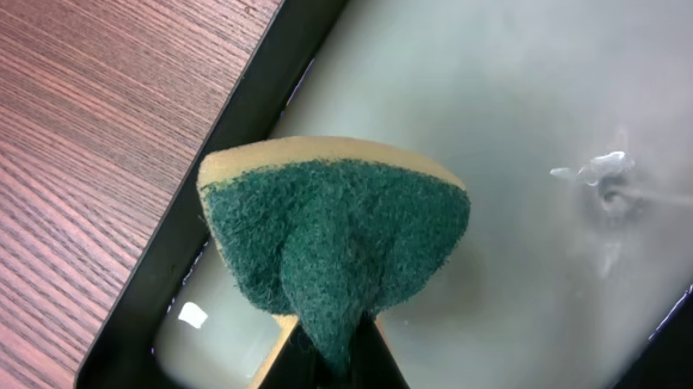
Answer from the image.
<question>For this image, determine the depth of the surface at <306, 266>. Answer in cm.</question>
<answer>7.7 cm</answer>
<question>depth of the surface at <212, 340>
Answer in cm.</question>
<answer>16.6 cm</answer>
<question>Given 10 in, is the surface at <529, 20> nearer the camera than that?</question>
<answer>yes</answer>
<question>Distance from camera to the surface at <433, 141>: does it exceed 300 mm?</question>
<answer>no</answer>
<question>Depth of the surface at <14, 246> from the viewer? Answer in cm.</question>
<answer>17.0 cm</answer>
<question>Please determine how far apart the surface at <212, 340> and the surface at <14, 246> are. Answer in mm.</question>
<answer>100 mm</answer>
